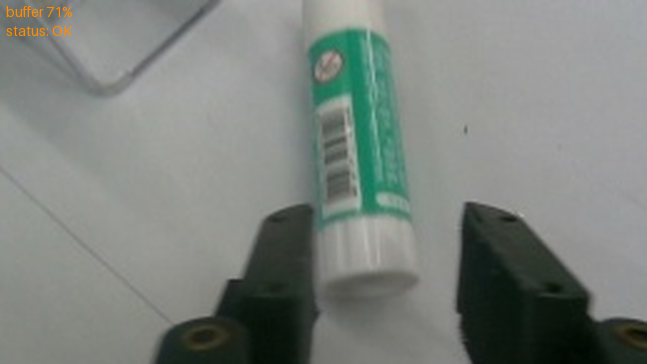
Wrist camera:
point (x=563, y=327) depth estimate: 7 centimeters.
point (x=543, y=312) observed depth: 7 centimeters.
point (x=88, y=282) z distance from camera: 15 centimeters.
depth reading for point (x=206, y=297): 15 centimeters.
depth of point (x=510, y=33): 18 centimeters.
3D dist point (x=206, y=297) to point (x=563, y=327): 10 centimeters.
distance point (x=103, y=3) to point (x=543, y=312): 19 centimeters.
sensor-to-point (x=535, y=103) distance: 17 centimeters.
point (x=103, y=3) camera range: 20 centimeters.
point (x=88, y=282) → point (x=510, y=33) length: 15 centimeters.
